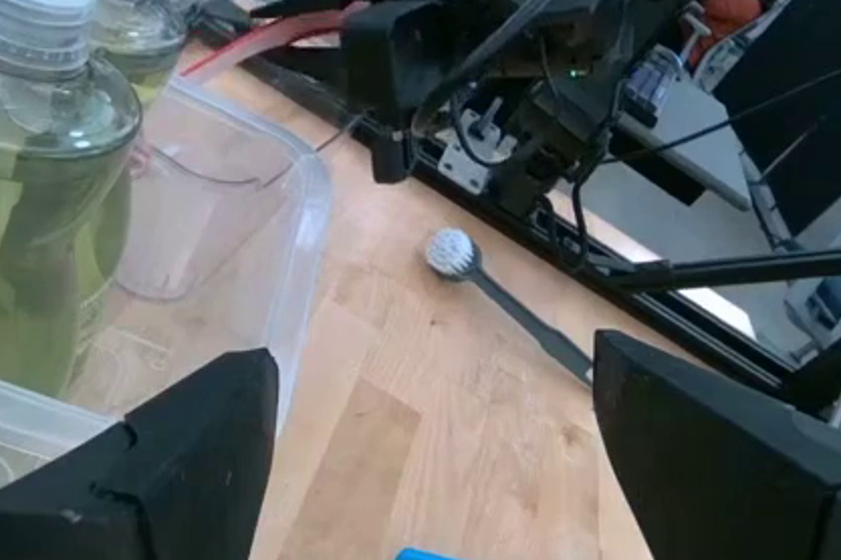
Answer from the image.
In the left-right direction, the pump bottles near 21,135 is displaced from the claw by 9 centimetres left.
To bring the jaws onto the pump bottles near 21,135 vertically in the wrist view, the gripper should travel 3 centimetres up.
